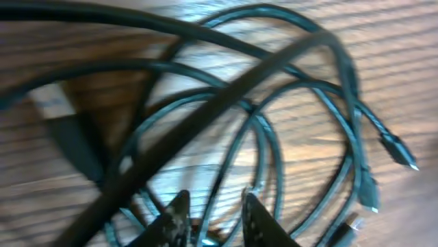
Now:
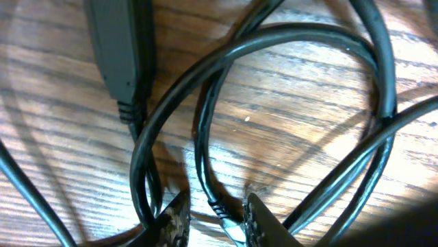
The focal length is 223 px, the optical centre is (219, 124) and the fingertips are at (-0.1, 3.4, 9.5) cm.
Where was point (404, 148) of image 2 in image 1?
[285, 140]
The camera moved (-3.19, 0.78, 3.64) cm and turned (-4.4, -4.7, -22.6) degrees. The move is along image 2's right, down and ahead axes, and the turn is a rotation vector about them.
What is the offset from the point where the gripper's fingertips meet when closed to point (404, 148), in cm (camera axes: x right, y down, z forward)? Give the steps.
In image 1: (285, 140)
Lens distortion: small
Without the rotation = (285, 140) rotated by (4.4, 4.7, 22.6) degrees = (296, 152)
Shift in x = 296 − 404 = -108 px
Pixels from centre = 296 − 219 = 77 px
Depth = (focal length × move right − pixels from centre × move ahead) / shift = (223 × (-3.19) − 77 × 3.64) / (-108) = (-711.37 − 280.28) / (-108) = -991.65 / (-108) = 9.2 cm
Right of the camera = (x − centre x) × depth / focal length = (404 − 219) × 9.2 / 223 = 7.6 cm
Down from the camera = (y − centre y) × depth / focal length = (148 − 124) × 9.2 / 223 = 1.0 cm
Offset = (right, down, depth) − fingertips = (7.6, 1.0, 9.2) − (-0.1, 3.4, 9.5) = (7.7, -2.4, -0.3) cm
Would the fingertips close on that exact spot? no
